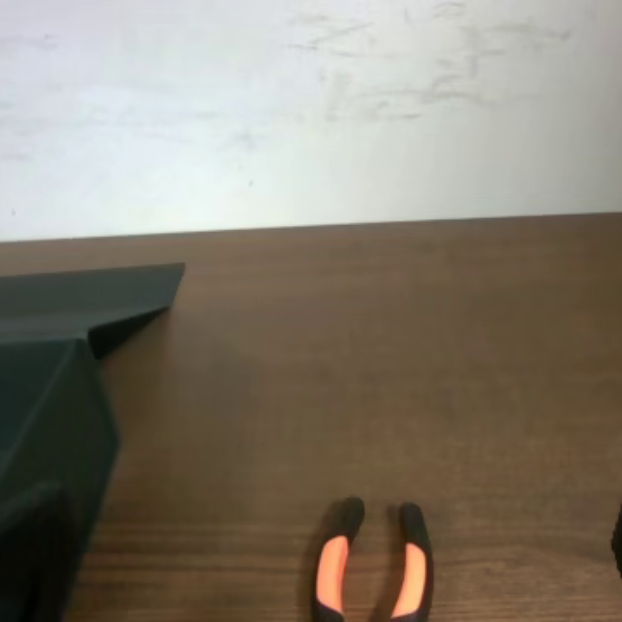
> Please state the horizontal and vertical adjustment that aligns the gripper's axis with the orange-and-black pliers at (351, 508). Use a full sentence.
The sideways and vertical offset from the gripper's axis to the orange-and-black pliers at (351, 508) is 0.003 metres right and 0.144 metres down.
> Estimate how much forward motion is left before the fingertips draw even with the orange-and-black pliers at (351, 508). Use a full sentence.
Depth-wise, along the approach, the orange-and-black pliers at (351, 508) lie in front of the fingers by 0.149 metres.
